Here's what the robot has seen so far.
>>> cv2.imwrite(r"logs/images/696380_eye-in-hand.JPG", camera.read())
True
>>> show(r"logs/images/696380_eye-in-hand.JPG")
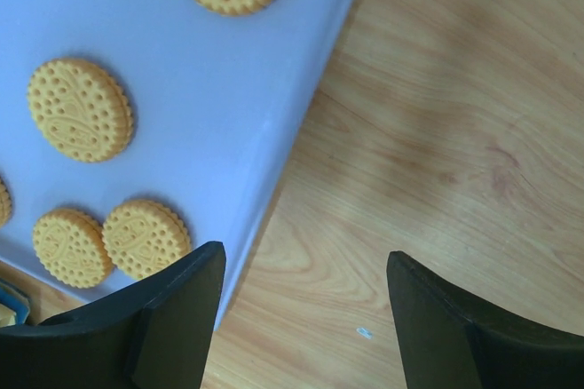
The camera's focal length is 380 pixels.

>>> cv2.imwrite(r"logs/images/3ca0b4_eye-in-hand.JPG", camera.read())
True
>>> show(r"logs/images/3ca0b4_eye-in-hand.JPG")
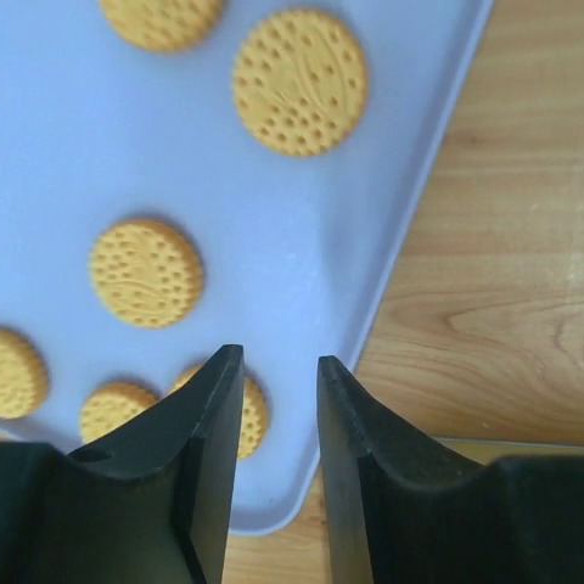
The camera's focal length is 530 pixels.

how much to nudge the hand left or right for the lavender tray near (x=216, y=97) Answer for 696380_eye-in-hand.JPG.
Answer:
Left by 40 mm.
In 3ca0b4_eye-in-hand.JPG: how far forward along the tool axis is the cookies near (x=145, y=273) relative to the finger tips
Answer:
68 mm.
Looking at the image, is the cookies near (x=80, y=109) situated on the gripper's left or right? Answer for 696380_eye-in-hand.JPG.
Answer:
Left.
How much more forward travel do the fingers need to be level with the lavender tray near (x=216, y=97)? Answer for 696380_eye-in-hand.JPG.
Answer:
63 mm.
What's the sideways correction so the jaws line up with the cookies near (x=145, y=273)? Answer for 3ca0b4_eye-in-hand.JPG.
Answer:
Left by 58 mm.
